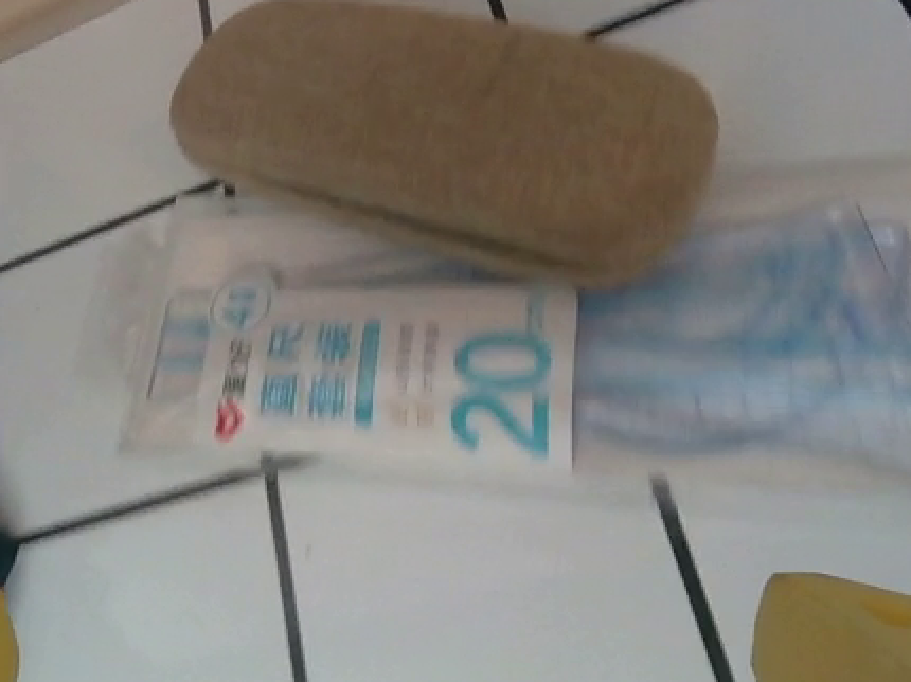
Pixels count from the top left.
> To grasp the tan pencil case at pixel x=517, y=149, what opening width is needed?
6.1 centimetres.
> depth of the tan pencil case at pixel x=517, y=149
20.0 centimetres.
